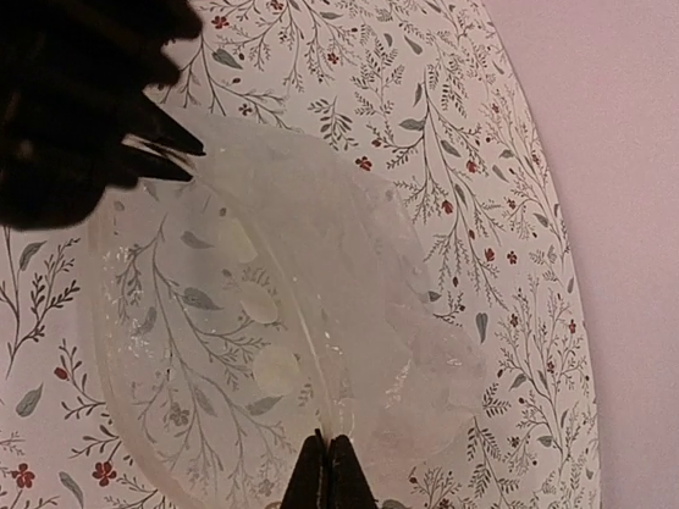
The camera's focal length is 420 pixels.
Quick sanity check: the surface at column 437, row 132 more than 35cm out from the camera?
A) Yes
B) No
A
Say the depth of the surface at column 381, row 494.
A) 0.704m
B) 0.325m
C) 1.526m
B
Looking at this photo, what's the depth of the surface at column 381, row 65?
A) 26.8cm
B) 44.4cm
B
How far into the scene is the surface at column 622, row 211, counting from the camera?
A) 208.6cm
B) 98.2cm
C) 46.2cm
C
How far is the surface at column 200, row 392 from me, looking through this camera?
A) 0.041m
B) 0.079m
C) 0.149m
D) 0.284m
D
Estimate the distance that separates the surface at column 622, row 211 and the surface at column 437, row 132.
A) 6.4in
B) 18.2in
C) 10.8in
C
